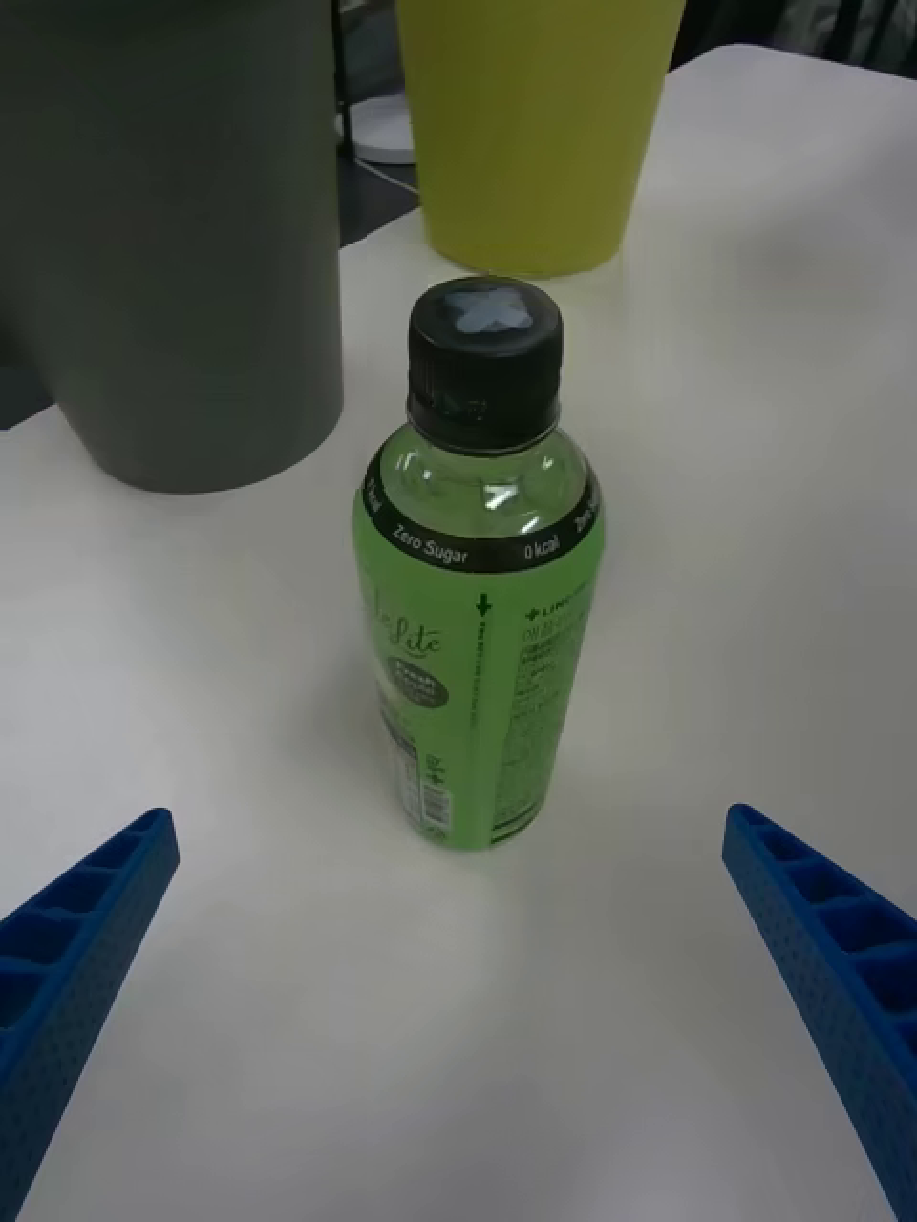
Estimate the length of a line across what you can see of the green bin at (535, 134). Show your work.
Physical span ~ 16.0 cm
Opposite edges: (413, 139), (648, 139)
Apparent span = 648 - 413 = 235 px
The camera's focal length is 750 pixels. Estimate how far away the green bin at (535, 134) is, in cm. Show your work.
Distance = focal length * physical span / apparent span = 750 * 16.0 / 235 = 51.1 cm
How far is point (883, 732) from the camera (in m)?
0.321
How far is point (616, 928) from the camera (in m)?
0.272
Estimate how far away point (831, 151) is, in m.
0.690
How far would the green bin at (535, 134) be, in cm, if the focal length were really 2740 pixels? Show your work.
Distance = focal length * physical span / apparent span = 2740 * 16.0 / 235 = 186.6 cm
